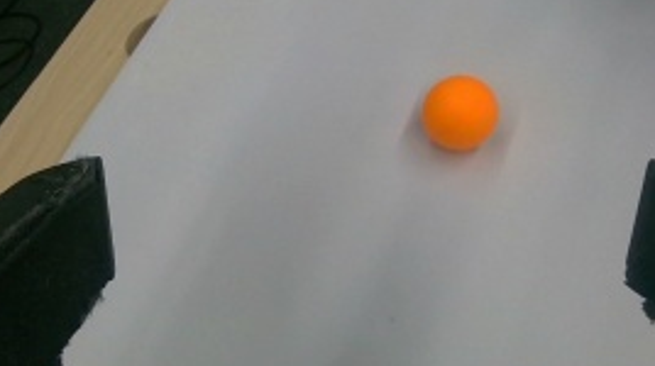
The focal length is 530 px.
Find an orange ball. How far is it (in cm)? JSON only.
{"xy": [460, 103], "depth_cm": 27.1}
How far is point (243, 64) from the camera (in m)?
0.368
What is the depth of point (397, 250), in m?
0.279
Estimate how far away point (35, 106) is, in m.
0.423
